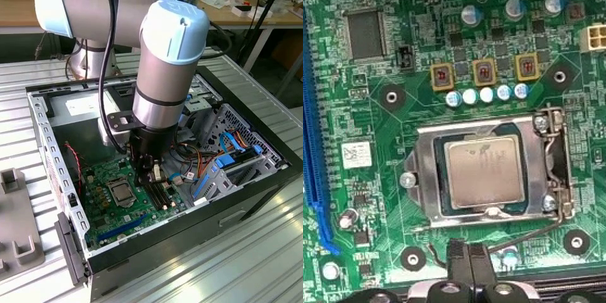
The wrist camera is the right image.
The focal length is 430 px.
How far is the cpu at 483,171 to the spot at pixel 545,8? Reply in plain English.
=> Roughly 75 millimeters.
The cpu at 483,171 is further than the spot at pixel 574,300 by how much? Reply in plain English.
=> About 82 millimeters further away.
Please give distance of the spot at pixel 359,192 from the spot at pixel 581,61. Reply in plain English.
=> That's roughly 116 millimeters.
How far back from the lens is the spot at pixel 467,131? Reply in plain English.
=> Close to 191 millimeters.
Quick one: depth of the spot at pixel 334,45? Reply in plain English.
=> Maybe 191 millimeters.
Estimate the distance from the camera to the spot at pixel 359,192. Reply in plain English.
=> It's 200 millimeters away.
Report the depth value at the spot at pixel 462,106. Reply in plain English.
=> Somewhere near 192 millimeters.
